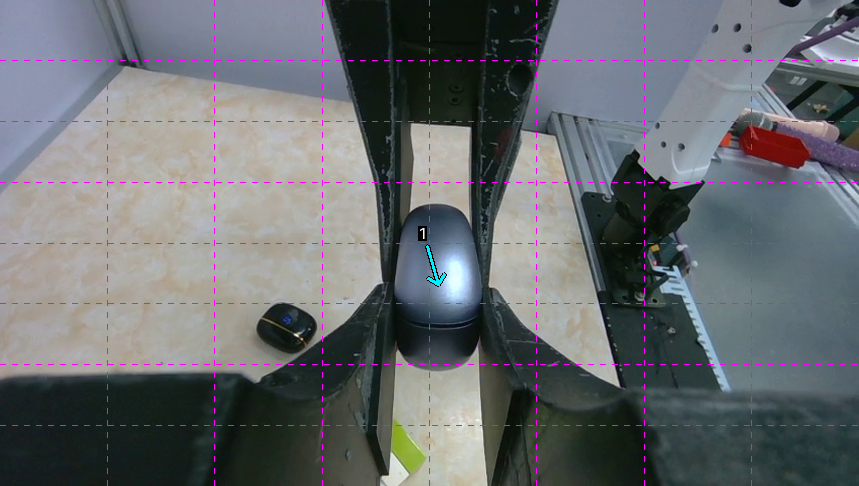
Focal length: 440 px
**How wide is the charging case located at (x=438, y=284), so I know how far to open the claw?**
2.7 cm

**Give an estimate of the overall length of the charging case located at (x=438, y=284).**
5.3 cm

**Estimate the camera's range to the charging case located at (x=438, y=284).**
12.5 cm

